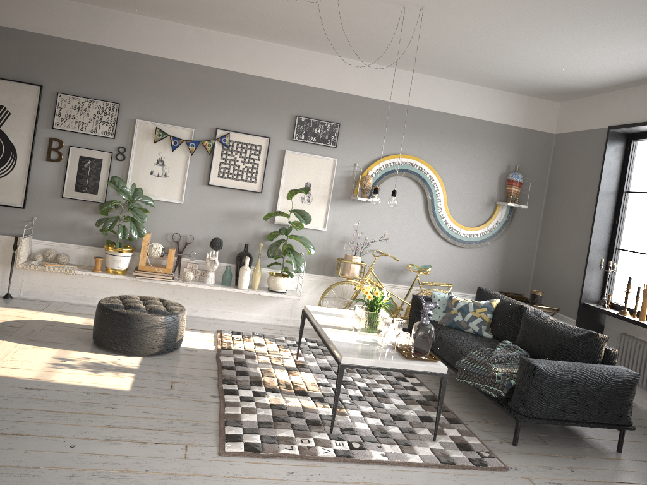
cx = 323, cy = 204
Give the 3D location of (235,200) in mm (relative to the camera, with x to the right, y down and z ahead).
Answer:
(-941, -41, 5969)

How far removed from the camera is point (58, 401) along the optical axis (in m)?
3.39

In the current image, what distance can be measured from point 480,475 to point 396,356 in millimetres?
834

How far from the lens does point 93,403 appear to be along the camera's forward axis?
11.2ft

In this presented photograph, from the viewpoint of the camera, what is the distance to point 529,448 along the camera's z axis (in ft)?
12.4

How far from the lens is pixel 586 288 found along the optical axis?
574 cm

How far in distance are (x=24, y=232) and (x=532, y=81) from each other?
5322 millimetres

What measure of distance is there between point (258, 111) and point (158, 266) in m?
1.92

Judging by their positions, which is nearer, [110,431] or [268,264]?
[110,431]

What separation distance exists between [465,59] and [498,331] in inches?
103

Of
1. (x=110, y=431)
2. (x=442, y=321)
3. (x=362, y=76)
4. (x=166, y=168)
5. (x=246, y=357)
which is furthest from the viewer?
(x=362, y=76)

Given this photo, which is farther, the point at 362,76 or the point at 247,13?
the point at 362,76

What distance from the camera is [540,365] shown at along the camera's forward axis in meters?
3.74

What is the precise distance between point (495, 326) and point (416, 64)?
279 centimetres

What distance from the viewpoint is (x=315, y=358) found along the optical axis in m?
5.02

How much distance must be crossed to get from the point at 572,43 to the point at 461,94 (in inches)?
76.5

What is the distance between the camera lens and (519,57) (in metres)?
5.12

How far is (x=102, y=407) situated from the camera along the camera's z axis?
11.2 ft

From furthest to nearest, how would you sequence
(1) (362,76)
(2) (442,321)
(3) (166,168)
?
1. (1) (362,76)
2. (3) (166,168)
3. (2) (442,321)

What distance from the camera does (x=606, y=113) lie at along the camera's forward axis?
5844mm

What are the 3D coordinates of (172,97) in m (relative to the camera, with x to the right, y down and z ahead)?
(-1.57, -1.11, 5.79)

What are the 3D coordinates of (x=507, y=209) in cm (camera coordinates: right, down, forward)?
(215, 7, 656)
